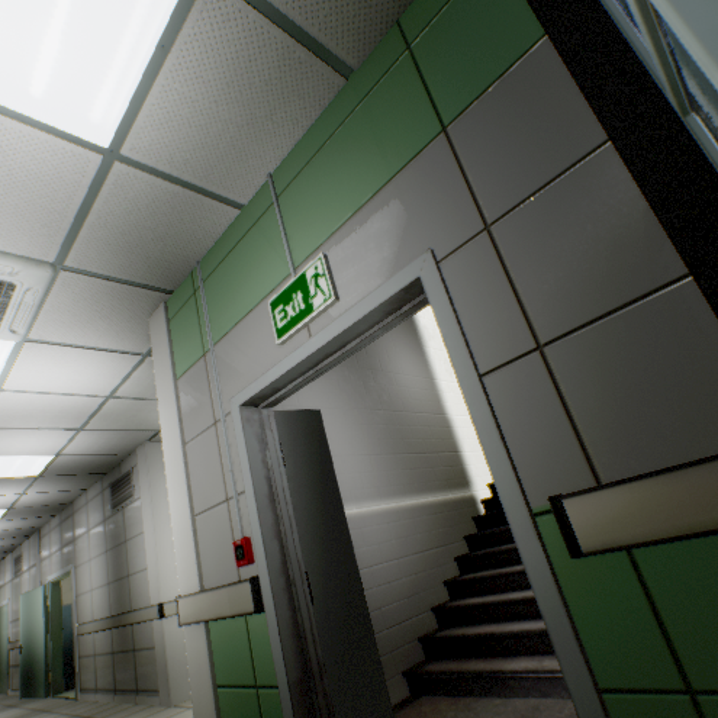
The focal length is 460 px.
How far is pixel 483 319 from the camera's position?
5.69 ft

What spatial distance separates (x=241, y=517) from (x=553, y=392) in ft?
6.11

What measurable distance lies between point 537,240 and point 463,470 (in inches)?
177

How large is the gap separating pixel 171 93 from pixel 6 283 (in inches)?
67.5

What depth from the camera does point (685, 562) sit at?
125cm

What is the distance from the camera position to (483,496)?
227 inches

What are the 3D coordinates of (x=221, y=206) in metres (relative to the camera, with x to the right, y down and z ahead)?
(-0.87, -0.94, 2.90)

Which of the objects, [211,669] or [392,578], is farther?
[392,578]

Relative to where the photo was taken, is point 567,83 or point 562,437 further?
point 567,83

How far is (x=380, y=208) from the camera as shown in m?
2.15

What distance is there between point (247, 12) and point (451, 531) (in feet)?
15.4

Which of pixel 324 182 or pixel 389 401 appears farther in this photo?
pixel 389 401

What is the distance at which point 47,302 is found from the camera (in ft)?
10.6

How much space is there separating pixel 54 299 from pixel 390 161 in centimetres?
259

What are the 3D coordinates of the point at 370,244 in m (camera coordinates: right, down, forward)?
(0.04, -0.51, 2.17)

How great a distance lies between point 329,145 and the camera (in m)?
2.45

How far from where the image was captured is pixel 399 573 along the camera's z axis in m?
4.15

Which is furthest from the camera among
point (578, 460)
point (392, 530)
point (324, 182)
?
point (392, 530)

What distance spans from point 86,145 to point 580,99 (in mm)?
2206

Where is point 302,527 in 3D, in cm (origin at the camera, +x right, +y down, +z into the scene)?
(-34, 99, 263)

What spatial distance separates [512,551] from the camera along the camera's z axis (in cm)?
444

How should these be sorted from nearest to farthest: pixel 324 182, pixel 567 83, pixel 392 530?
1. pixel 567 83
2. pixel 324 182
3. pixel 392 530

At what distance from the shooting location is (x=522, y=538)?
4.93 ft
